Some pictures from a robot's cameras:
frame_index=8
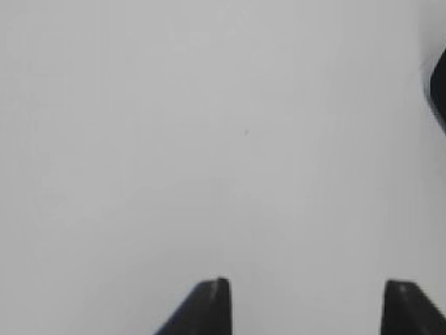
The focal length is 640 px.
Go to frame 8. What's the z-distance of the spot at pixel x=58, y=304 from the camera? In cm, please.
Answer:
38.9
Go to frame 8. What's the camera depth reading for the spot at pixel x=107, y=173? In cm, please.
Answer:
45.3
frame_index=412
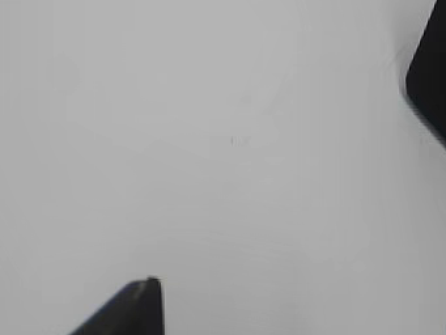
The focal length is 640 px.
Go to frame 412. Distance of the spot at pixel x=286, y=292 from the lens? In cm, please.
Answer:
39.4
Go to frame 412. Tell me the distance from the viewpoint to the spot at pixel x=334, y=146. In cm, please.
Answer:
46.5
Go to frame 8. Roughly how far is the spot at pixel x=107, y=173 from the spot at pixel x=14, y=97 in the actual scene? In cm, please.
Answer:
10.9
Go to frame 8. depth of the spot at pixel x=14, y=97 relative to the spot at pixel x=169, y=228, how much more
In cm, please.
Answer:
8.3
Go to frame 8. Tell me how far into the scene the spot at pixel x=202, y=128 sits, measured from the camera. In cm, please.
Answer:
47.7
